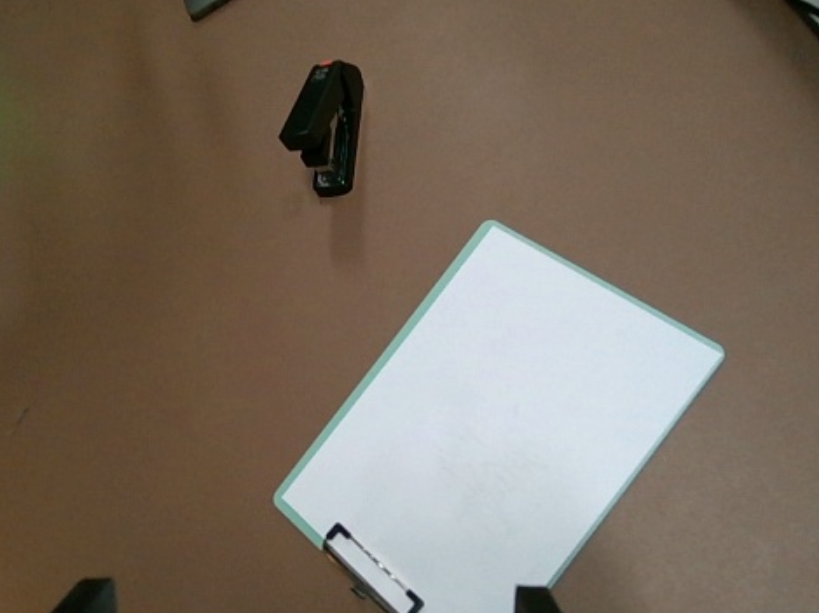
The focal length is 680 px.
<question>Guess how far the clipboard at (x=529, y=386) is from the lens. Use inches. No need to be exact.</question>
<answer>21 inches.</answer>
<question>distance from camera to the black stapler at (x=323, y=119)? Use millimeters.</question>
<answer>613 millimeters.</answer>
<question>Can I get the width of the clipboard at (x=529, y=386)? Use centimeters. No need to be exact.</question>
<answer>22 centimeters.</answer>
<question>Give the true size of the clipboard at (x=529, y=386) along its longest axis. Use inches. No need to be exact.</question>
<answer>12 inches.</answer>
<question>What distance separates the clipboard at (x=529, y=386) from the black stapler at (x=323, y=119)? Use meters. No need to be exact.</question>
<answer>0.30 meters.</answer>
